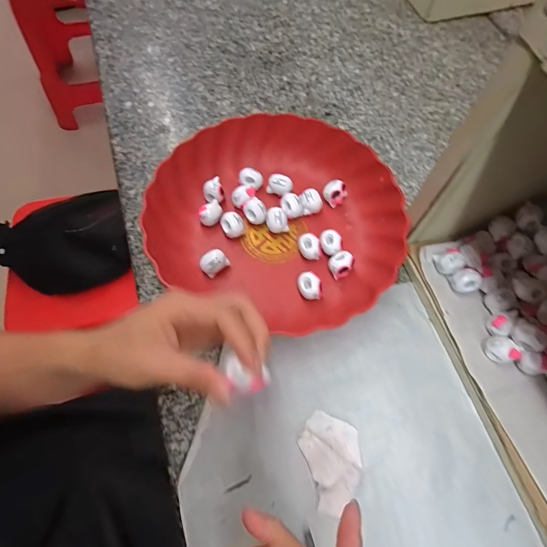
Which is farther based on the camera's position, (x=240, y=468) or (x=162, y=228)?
(x=162, y=228)

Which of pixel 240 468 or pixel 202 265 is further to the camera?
pixel 202 265

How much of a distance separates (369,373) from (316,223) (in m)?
0.165

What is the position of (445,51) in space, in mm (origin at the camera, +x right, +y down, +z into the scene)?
(255, -329, 543)

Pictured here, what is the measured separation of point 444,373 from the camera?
12.69 inches

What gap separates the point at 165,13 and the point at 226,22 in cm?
9.8

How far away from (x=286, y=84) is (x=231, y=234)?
10.29 inches

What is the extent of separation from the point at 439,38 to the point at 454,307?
0.453 metres

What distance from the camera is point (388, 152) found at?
44.6 cm

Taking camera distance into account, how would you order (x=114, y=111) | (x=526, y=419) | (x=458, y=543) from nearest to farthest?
1. (x=458, y=543)
2. (x=526, y=419)
3. (x=114, y=111)

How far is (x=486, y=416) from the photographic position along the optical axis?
11.95 inches

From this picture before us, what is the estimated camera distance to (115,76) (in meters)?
0.494

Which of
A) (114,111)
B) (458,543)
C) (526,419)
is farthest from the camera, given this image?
(114,111)

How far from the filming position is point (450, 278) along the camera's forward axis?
34.6 centimetres

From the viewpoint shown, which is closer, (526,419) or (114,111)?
(526,419)

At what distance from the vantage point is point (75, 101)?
153.0 centimetres

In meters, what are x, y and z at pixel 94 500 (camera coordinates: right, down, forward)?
(-0.153, 0.194, 0.312)

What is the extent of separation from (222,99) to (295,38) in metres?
0.169

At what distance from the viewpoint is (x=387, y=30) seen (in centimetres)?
56.7

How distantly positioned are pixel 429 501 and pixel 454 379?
9.9 centimetres

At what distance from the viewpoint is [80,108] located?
60.37 inches

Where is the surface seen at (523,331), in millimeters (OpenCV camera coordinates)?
(206, 48, 301)

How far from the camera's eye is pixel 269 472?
0.288m
